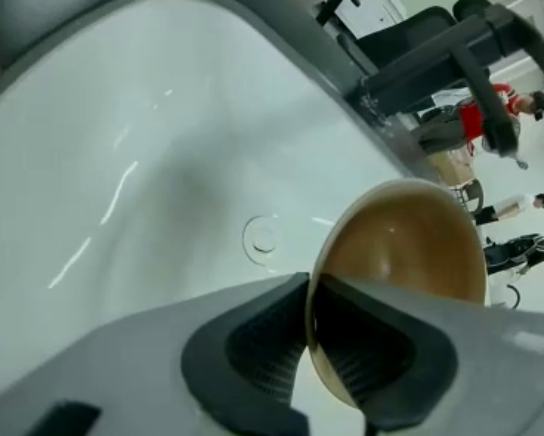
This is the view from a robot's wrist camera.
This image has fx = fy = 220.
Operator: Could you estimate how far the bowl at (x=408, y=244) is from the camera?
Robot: Approx. 0.138 m
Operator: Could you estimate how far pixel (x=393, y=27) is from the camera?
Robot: Approx. 0.669 m
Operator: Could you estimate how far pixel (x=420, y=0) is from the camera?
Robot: Approx. 1.552 m
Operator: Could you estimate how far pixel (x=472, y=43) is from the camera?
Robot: Approx. 0.105 m
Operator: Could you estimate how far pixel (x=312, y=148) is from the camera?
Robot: Approx. 0.198 m
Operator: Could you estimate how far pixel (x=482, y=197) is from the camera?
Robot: Approx. 2.475 m
